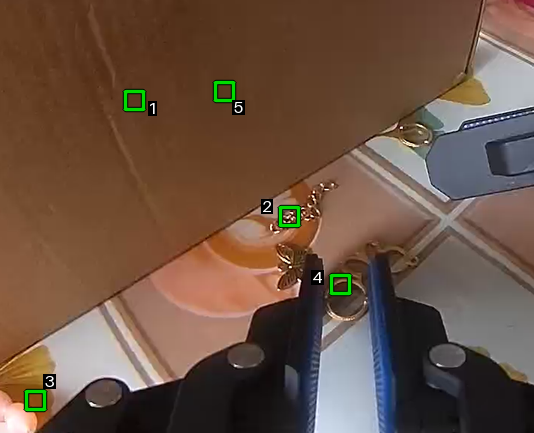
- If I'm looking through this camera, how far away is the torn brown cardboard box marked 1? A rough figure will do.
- 10 cm
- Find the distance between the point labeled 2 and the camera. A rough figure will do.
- 15 cm
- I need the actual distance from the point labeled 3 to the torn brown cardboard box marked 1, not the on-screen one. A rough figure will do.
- 10 cm
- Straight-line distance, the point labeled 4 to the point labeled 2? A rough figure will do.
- 3 cm
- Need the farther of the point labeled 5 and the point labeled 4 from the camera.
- the point labeled 4
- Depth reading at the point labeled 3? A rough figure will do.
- 12 cm
